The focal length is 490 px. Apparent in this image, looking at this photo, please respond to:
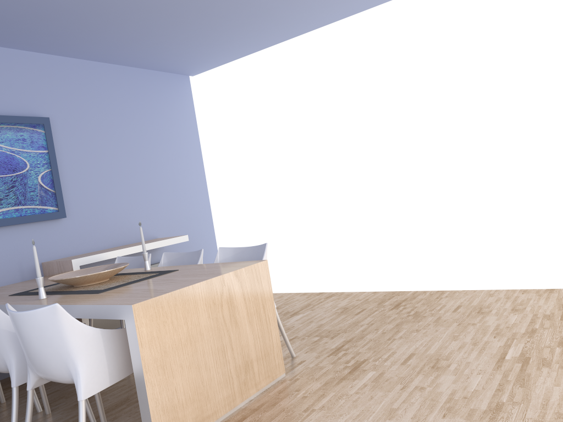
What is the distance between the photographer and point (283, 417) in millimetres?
2419

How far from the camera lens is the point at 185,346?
235 cm

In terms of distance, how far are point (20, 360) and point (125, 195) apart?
2.72 metres

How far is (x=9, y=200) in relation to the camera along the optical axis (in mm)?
3965

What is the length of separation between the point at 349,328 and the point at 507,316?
1122 millimetres

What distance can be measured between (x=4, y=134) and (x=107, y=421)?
2.56 meters

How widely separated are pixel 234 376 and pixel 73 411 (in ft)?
3.60

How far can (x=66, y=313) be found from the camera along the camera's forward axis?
80.7 inches

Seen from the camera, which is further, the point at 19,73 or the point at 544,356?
the point at 19,73

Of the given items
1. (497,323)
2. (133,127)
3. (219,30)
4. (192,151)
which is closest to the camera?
(497,323)

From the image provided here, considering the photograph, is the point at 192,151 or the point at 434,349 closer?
the point at 434,349

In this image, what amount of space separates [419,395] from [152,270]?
1896 mm

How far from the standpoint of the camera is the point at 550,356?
8.67 ft

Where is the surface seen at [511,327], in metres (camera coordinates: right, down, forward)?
(1.51, 0.76, 3.19)

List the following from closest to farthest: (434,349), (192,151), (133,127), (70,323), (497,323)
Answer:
(70,323) → (434,349) → (497,323) → (133,127) → (192,151)

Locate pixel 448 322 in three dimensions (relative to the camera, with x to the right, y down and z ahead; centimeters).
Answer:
(120, 80, 350)

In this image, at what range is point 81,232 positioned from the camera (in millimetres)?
4532

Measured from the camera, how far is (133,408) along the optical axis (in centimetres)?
283

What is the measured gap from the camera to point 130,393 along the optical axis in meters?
3.09

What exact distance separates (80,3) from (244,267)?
2355 millimetres

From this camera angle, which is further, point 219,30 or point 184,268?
point 219,30

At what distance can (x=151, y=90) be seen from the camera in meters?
5.40

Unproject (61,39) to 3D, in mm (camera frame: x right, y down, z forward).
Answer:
(-1878, -1464, 4169)
